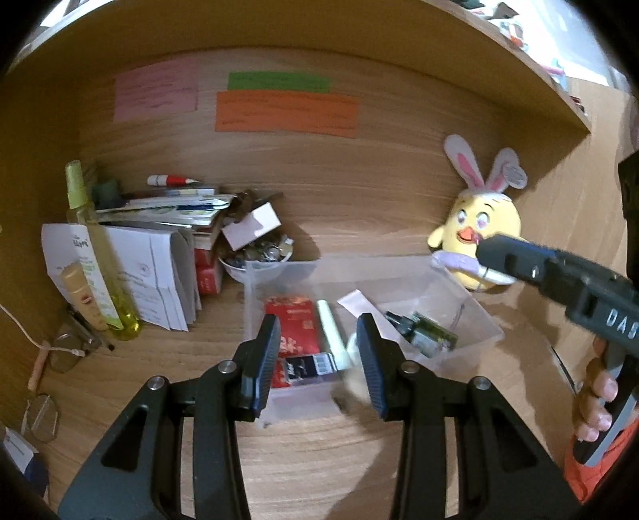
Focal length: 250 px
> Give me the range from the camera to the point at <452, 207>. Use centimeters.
Looks like 43.8 cm.
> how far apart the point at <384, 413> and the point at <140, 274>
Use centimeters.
It comes to 26.5 cm.
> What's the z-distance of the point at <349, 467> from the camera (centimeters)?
The camera is 15.3 cm from the point at <349, 467>.
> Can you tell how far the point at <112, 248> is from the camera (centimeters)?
Around 19.5 cm.
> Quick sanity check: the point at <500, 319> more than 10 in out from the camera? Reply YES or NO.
YES
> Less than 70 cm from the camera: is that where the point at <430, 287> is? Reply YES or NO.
YES
